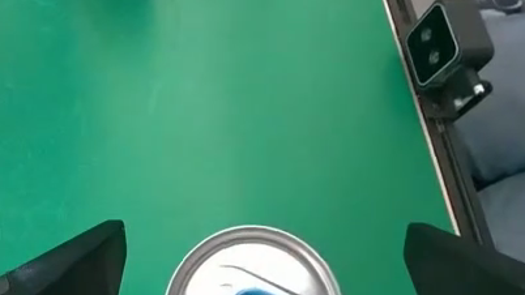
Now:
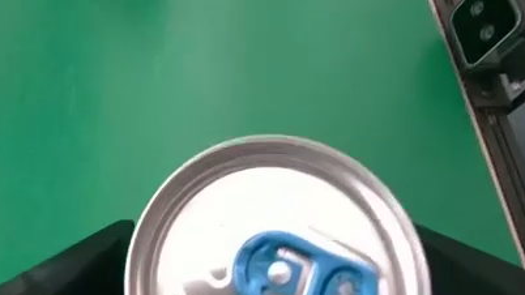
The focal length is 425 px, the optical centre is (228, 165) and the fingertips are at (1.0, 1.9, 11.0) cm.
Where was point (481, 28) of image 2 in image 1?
[429, 52]
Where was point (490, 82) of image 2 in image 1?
[439, 96]
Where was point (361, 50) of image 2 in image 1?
[328, 68]
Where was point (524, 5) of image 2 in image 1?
[460, 40]
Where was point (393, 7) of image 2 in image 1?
[357, 25]
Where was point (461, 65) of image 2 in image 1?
[415, 82]
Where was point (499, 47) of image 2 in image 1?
[443, 71]
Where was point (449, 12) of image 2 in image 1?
[405, 32]
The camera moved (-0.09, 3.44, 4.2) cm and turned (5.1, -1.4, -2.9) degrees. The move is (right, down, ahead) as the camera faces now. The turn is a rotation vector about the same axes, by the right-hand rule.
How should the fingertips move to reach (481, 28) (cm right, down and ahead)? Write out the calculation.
Same point in image 1: (429, 52)
Lens distortion: small
Without the rotation = (429, 52) rotated by (-5.1, 1.4, 2.9) degrees = (443, 101)
Parallax in y = 101 - 28 = 73 px
Pixels from centre = 101 - 165 = -64 px
Depth = (focal length · move down - pixels from centre · move ahead) / parallax = (425 · 3.44 - (-64) · 4.2) / 73 = (1462 - (-268.8)) / 73 = 1730.8 / 73 = 23.7 cm
Right of the camera ≈ 14.3 cm
Down from the camera ≈ -7.8 cm
From the fingertips = (right, down, depth) - fingertips = (14.3, -7.8, 23.7) - (1.0, 1.9, 11.0) = (13.3, -9.7, 12.7) cm
Between the fingers? no
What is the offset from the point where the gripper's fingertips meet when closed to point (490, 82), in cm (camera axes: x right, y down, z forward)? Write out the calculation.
Same point in image 1: (439, 96)
Lens distortion: small
Without the rotation = (439, 96) rotated by (-5.1, 1.4, 2.9) degrees = (452, 145)
Parallax in y = 145 - 82 = 63 px
Pixels from centre = 145 - 165 = -20 px
Depth = (focal length · move down - pixels from centre · move ahead) / parallax = (425 · 3.44 - (-20) · 4.2) / 63 = (1462 - (-84)) / 63 = 1546 / 63 = 24.5 cm
Right of the camera ≈ 15.3 cm
Down from the camera ≈ -4.8 cm
From the fingertips = (right, down, depth) - fingertips = (15.3, -4.8, 24.5) - (1.0, 1.9, 11.0) = (14.3, -6.7, 13.5) cm
Between the fingers? no
